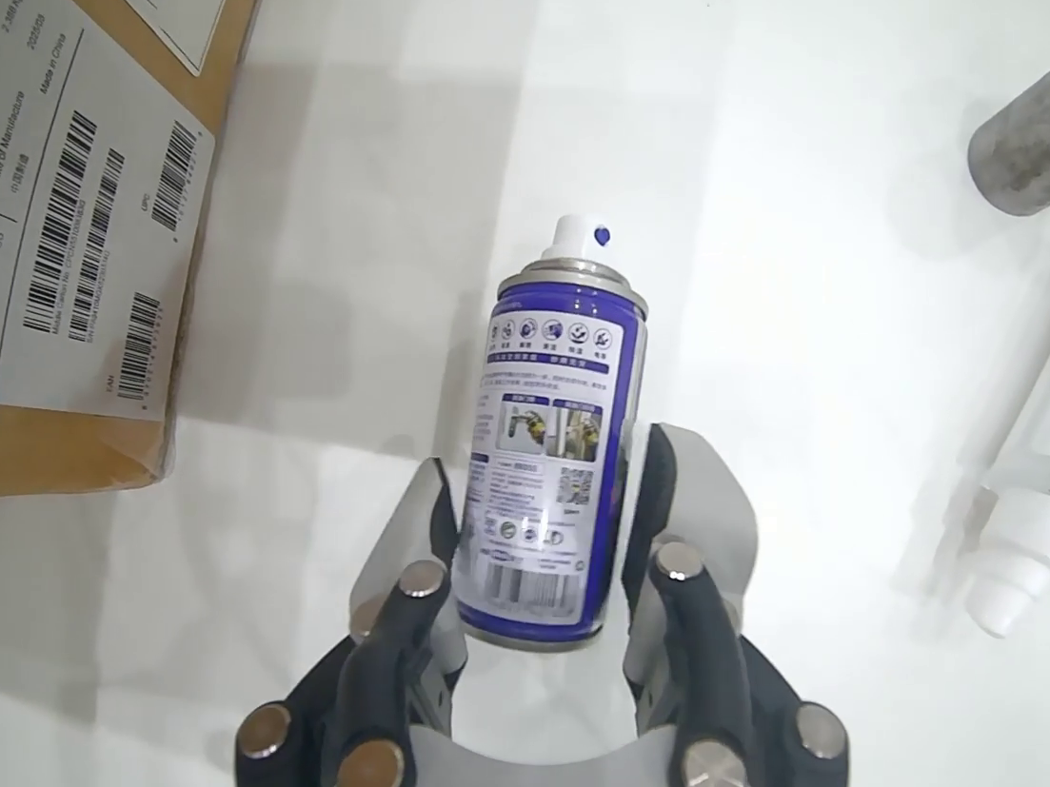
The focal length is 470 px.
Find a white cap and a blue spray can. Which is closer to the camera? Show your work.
White cap: pixel (1034, 540), depth ≈ 12.9 cm
Blue spray can: pixel (555, 433), depth ≈ 10.8 cm
Comparison: 10.8 < 12.9
Closer to the camera: blue spray can
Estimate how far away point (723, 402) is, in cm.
16.1
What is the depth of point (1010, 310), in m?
0.16
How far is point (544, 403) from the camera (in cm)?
10.7
